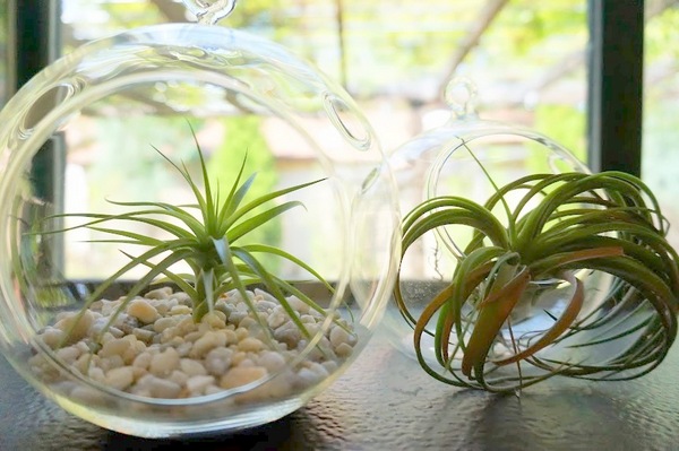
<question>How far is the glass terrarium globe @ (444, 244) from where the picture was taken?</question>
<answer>0.395 m</answer>
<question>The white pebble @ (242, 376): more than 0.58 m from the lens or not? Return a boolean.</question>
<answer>False</answer>
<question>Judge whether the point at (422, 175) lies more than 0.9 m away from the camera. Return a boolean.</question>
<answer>False</answer>
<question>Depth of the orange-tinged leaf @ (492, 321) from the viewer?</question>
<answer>0.342 m</answer>
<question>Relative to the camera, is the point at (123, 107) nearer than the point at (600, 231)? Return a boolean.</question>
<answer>False</answer>
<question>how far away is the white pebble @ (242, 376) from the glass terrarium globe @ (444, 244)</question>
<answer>0.111 m</answer>
